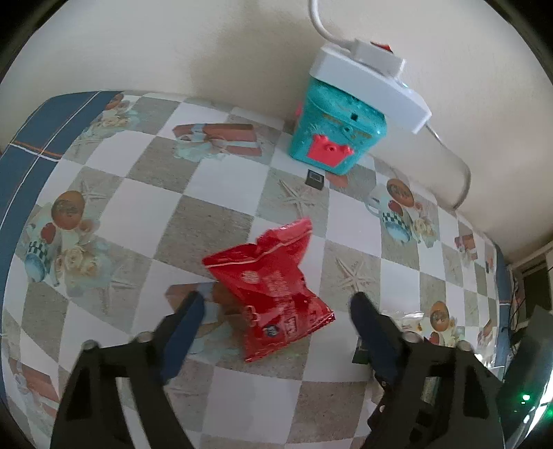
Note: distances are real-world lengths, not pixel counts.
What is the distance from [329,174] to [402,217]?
0.112 m

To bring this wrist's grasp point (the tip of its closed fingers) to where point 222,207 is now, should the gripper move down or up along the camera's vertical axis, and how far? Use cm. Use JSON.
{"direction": "up", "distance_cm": 6.0}

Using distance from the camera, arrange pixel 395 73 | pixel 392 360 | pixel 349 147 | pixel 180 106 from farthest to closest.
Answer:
pixel 180 106, pixel 349 147, pixel 395 73, pixel 392 360

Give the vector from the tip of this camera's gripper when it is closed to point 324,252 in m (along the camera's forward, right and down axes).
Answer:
(0.053, 0.043, -0.021)

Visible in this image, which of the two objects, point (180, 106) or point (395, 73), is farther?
point (180, 106)

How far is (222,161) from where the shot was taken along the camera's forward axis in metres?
0.195

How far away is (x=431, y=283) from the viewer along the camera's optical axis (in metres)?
0.209

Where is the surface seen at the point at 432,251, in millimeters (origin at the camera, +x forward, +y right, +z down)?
(231, 212, 20)

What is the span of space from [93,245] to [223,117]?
0.639ft

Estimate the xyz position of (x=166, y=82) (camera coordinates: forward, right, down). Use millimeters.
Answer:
(200, -146, -208)

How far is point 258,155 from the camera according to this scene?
209mm

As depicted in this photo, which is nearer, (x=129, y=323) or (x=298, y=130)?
(x=129, y=323)

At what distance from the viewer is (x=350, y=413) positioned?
0.426ft

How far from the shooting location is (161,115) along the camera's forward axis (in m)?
0.197

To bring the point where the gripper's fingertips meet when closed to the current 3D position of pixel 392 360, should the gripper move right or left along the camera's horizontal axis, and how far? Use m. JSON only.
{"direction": "right", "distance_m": 0.045}

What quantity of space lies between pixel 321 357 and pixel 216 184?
17.2 centimetres

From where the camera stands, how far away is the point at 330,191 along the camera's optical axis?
0.216 metres

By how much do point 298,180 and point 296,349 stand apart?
0.156 meters

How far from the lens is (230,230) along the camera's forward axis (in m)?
0.169

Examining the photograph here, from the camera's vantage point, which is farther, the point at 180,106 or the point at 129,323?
the point at 180,106

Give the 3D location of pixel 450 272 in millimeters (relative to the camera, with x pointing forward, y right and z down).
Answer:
(230, 257, 51)

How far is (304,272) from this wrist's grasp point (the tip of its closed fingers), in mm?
48

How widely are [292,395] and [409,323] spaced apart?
0.465ft

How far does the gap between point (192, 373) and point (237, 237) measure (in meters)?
0.111

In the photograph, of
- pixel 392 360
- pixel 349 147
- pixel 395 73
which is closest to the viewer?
pixel 392 360

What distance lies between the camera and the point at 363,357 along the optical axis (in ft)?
0.506

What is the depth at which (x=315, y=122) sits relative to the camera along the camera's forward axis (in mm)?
166
